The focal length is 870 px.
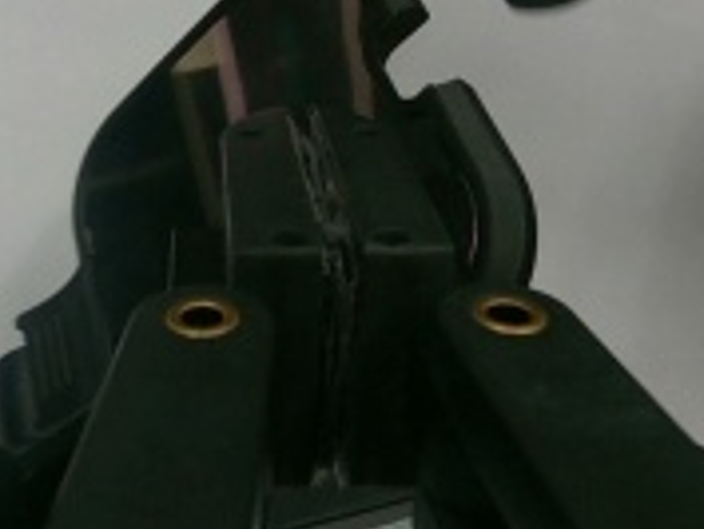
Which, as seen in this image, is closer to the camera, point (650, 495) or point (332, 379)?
point (650, 495)

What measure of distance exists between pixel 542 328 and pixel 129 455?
0.04 m

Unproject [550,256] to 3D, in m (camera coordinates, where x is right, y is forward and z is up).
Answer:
(0.064, 0.297, 0.003)

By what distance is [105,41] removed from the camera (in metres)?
0.30

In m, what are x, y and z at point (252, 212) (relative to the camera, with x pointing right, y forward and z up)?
(-0.011, 0.091, 0.006)

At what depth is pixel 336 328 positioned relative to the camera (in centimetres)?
8.8

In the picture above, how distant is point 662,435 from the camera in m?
0.07

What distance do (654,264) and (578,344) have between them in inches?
9.67

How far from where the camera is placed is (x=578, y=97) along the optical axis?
0.35m

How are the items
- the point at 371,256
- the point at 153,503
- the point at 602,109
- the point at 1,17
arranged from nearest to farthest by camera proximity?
the point at 153,503 → the point at 371,256 → the point at 1,17 → the point at 602,109

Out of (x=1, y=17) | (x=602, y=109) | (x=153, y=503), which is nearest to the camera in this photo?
(x=153, y=503)

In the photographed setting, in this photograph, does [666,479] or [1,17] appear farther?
[1,17]

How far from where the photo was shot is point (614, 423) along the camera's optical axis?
2.63 inches

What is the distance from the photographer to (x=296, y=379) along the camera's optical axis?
87 mm

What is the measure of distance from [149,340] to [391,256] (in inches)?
0.99

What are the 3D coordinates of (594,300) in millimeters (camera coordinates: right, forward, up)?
(77, 292, -11)

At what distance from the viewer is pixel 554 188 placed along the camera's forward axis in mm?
317

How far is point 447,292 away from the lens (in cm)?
8.6

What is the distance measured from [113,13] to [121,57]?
0.97 inches

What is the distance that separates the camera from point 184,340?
7.3 cm

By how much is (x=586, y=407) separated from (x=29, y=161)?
0.24 metres

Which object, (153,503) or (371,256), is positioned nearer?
(153,503)

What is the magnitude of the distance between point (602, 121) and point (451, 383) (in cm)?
28.9
